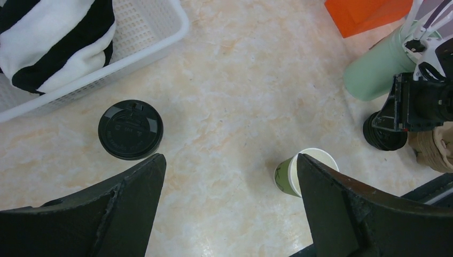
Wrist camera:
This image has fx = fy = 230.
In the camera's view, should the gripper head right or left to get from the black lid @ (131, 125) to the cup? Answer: right
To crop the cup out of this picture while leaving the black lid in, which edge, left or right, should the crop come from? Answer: right
